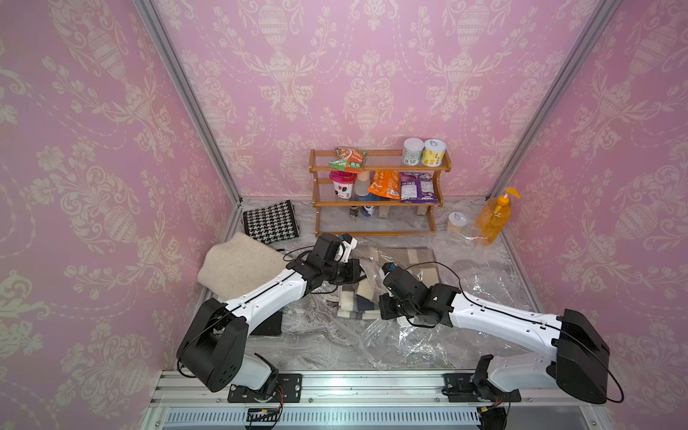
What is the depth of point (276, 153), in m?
1.073
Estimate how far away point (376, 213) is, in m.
1.137
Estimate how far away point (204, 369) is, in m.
0.431
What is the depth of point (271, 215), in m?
1.108
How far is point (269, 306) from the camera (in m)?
0.514
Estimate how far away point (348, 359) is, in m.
0.802
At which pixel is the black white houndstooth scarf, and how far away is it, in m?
(275, 223), 1.086 m
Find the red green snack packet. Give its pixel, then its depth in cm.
(348, 159), 89.0 cm
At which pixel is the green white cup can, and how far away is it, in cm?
(412, 156), 90.0 cm
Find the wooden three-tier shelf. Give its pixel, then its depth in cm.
(342, 178), 95.2 cm
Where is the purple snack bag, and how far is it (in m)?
(417, 187), 1.015 m
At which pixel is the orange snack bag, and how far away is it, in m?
(385, 183), 1.022 m
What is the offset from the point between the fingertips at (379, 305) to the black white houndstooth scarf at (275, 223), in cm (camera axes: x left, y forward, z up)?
39.3, 27.4, 25.1
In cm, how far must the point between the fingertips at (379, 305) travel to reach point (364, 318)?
9.3
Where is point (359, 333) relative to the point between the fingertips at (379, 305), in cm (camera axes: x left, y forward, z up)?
6.4, -9.1, -5.0
